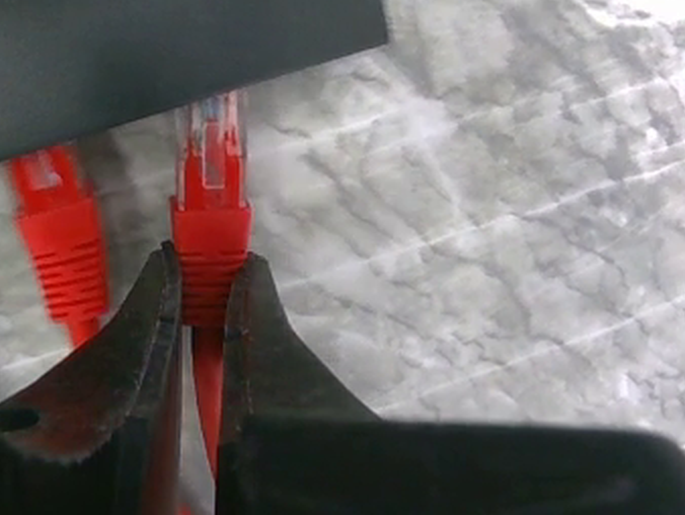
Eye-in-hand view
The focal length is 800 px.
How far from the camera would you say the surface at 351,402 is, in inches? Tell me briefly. Approximately 3 in.
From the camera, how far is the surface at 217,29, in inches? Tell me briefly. Somewhere near 4 in.
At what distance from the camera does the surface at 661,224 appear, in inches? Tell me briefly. Close to 7 in.
